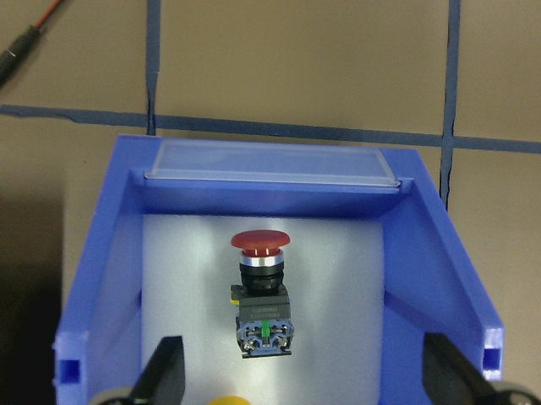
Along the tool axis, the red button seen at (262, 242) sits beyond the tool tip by 0.090 m.
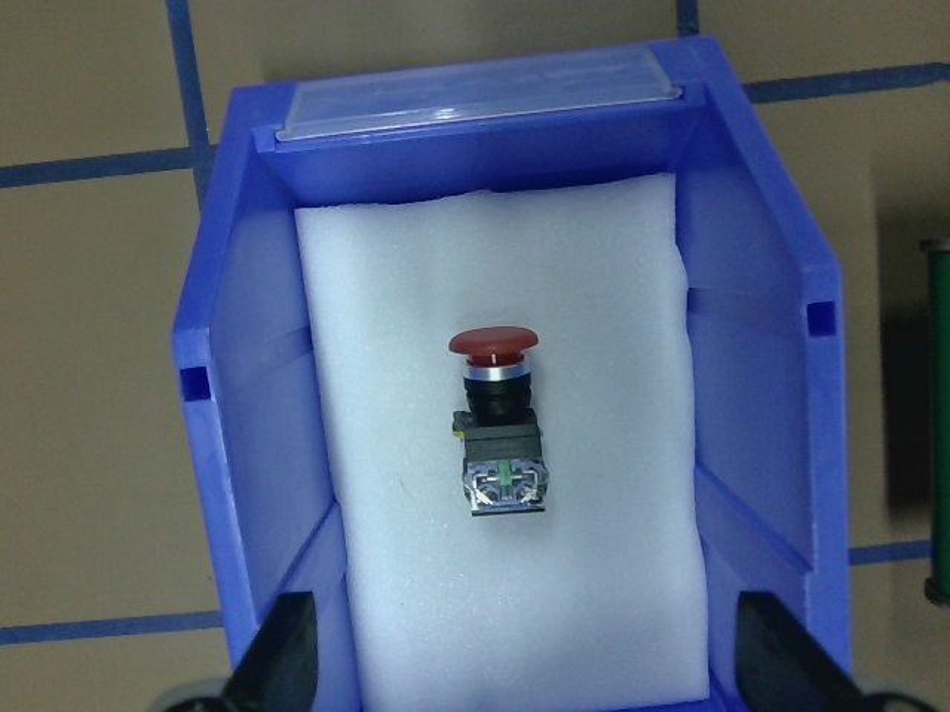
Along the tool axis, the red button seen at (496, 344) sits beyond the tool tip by 0.126 m.
